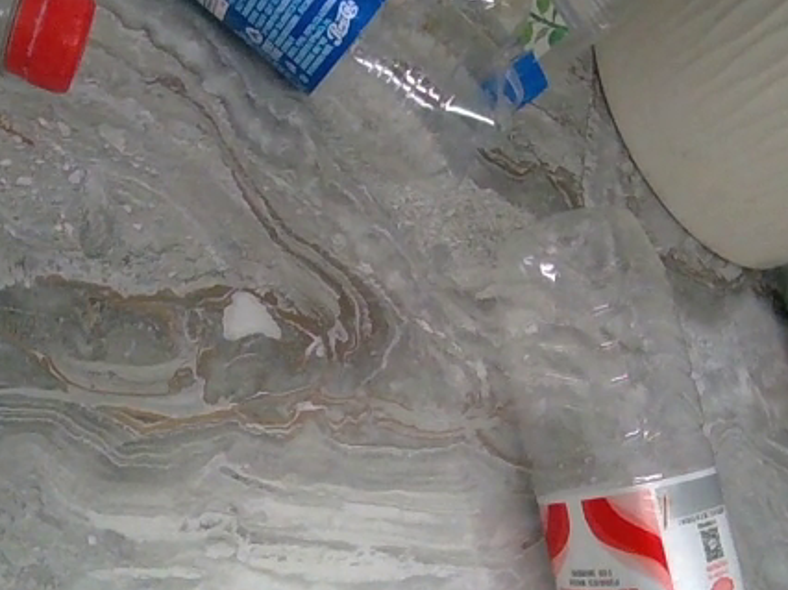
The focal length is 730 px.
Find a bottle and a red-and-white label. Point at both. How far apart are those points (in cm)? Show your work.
Bottle: at (594, 352), depth ≈ 27.0 cm
Red-and-white label: at (644, 553), depth ≈ 25.0 cm
Difference in the image plane ≈ 7.1 cm
Depth difference = 27.0 - 25.0 = 2.0 cm
Distance = √(difference in the image plane² + depth difference²) = √(7.1² + 2.0²) = 7.4 cm
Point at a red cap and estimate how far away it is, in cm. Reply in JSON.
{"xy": [52, 17], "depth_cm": 19.4}
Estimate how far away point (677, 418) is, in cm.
26.6
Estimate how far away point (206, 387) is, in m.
0.239
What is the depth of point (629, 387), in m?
0.263
